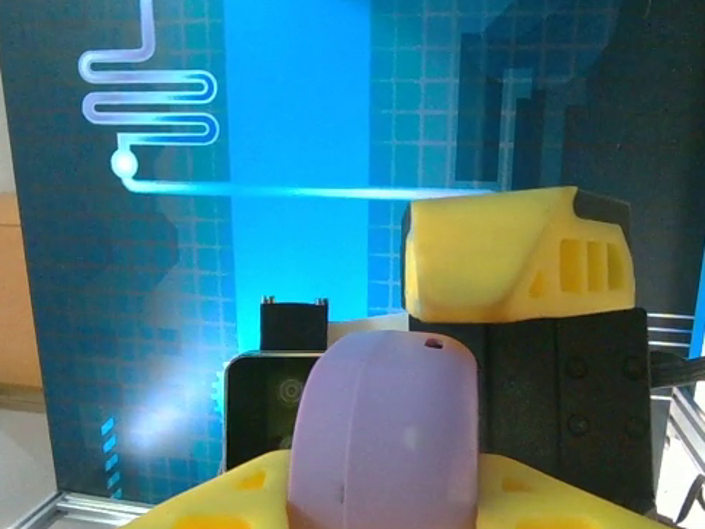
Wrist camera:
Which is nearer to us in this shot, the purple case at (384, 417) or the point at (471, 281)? Out of the purple case at (384, 417) and the point at (471, 281), closest to the camera is the purple case at (384, 417).
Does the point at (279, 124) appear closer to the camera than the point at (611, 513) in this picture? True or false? false
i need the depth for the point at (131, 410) The camera is separated from the point at (131, 410) by 90.2 cm.
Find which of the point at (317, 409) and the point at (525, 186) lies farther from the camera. Measured from the camera, the farther of the point at (317, 409) and the point at (525, 186) is the point at (525, 186).
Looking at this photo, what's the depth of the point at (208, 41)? The distance from the camera to the point at (208, 41) is 75.1 cm.
